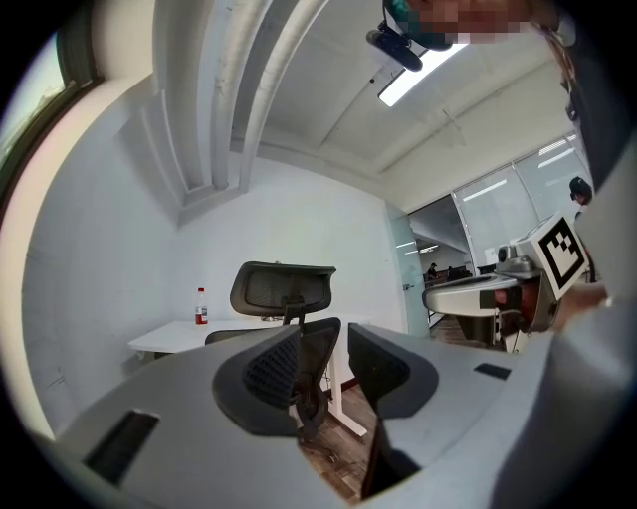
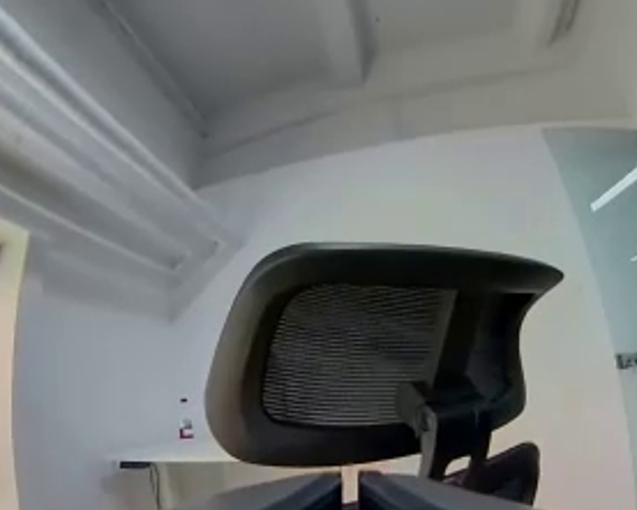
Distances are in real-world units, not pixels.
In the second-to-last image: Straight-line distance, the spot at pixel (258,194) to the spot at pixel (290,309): 1.3 m.
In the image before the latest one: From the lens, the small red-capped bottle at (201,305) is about 0.7 m away.
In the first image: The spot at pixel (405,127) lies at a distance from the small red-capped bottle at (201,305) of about 3.4 m.
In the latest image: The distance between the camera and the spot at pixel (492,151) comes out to 2.0 m.
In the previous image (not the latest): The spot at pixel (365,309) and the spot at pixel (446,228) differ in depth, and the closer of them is the spot at pixel (365,309).
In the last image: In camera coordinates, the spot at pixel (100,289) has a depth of 1.6 m.
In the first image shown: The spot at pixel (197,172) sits 0.9 m from the camera.
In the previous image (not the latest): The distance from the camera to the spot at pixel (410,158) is 2.5 m.
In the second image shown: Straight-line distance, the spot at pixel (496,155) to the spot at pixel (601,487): 1.9 m.
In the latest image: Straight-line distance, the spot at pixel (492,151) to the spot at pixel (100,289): 2.3 m.
